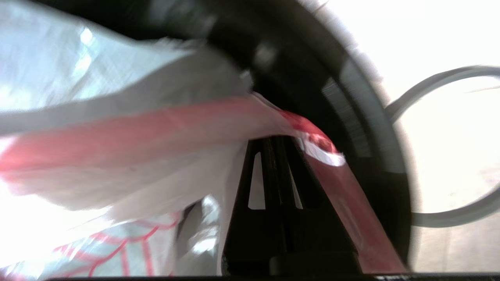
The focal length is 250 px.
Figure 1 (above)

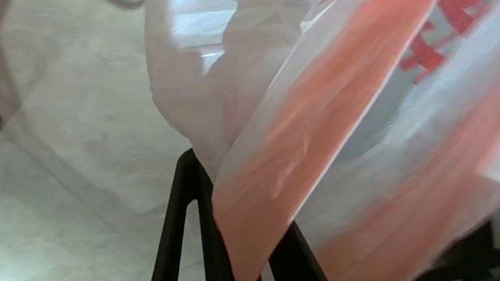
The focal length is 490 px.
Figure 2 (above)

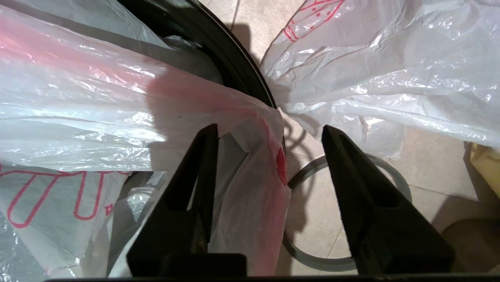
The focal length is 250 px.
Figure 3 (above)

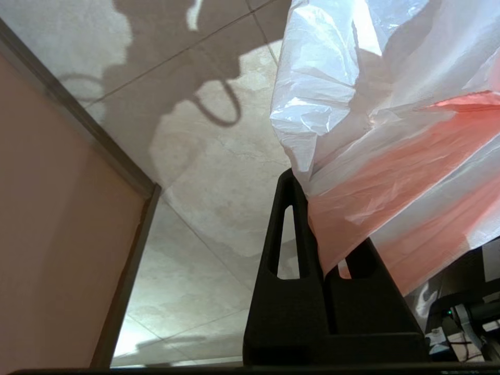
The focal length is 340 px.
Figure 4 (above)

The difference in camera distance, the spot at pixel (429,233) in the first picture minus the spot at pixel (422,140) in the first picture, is 8.5 centimeters.
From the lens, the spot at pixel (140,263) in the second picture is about 84.3 centimeters away.
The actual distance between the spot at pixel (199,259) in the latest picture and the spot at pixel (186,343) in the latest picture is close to 37.0 centimeters.
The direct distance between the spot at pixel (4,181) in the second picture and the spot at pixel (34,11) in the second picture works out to 30.0 centimeters.
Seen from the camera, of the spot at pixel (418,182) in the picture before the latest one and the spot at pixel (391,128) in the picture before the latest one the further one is the spot at pixel (418,182) in the picture before the latest one.
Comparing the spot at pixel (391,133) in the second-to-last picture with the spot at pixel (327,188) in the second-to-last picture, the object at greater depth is the spot at pixel (327,188) in the second-to-last picture.
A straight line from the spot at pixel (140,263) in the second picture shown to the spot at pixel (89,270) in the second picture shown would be 9.5 centimeters long.
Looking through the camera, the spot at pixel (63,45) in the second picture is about 46.9 centimeters away.
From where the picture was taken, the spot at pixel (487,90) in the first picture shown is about 32.5 centimeters away.
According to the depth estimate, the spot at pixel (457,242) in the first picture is 44.5 centimeters from the camera.
